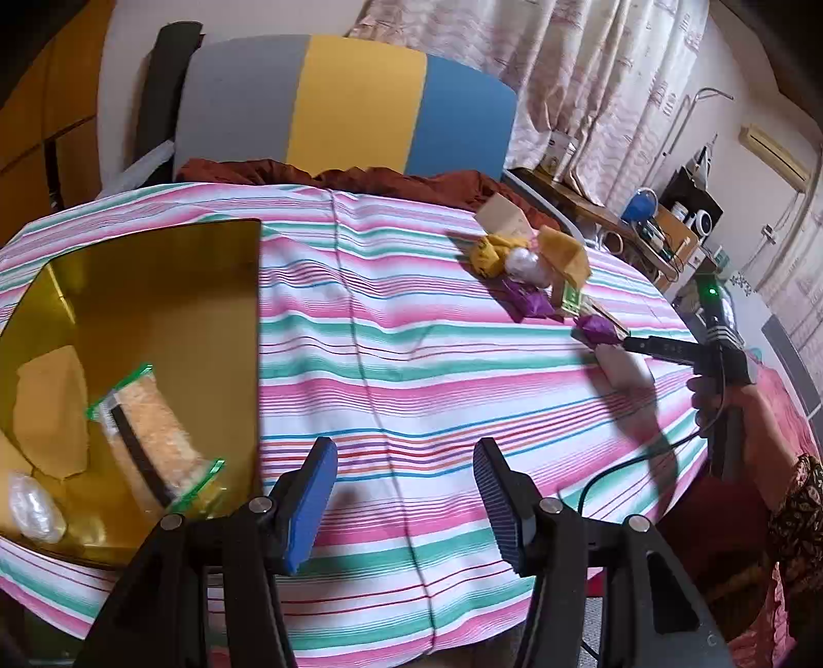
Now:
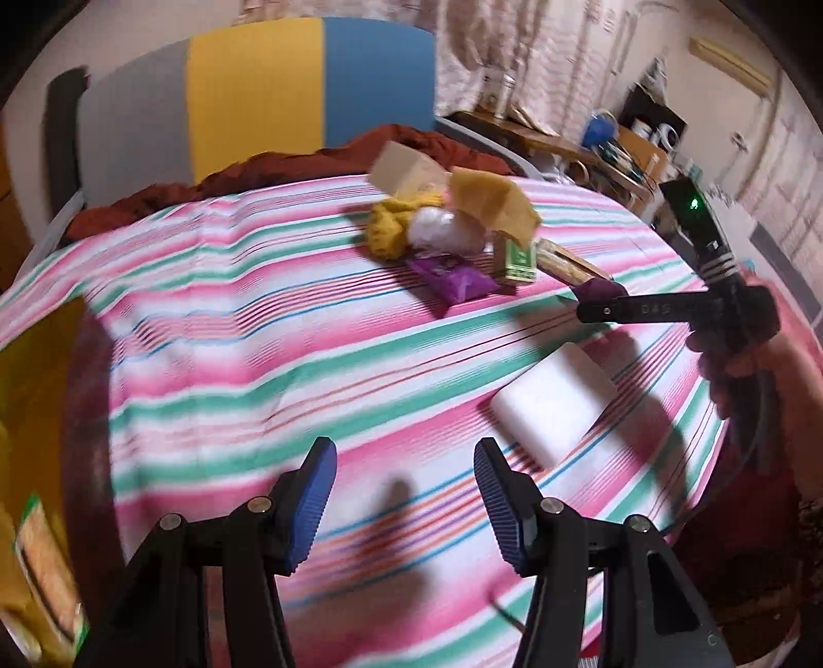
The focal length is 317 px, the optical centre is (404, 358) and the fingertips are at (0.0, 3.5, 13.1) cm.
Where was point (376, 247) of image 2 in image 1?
[479, 266]
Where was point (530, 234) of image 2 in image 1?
[583, 282]
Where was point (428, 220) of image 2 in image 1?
[521, 257]
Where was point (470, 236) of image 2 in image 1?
[545, 274]
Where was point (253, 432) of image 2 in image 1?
[399, 358]
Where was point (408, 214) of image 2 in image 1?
[505, 249]
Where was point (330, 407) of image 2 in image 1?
[453, 353]
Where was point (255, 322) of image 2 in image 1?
[393, 291]
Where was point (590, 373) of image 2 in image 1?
[612, 378]
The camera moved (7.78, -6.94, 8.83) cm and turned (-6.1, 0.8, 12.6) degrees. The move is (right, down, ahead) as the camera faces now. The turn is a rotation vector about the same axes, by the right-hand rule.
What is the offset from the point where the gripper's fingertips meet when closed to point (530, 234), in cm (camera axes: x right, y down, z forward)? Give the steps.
Match in image 1: (583, 282)
Lens distortion: too large to triangulate
Depth ≈ 22.3 cm
Right of the camera ≈ 10.0 cm
Down from the camera ≈ -9.9 cm
Offset = (right, down, depth) − fingertips = (10.0, -9.9, 22.3) − (0.0, 3.5, 13.1) = (10.0, -13.4, 9.2) cm
Is that point where the fingertips would close? no
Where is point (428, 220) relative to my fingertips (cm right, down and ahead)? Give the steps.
Match in image 1: (521, 257)
Lens distortion: too large to triangulate
Depth ≈ 22.7 cm
Right of the camera ≈ 1.8 cm
Down from the camera ≈ -10.6 cm
Offset = (right, down, depth) − fingertips = (1.8, -10.6, 22.7) − (0.0, 3.5, 13.1) = (1.8, -14.1, 9.6) cm
Is that point where the fingertips would close? no
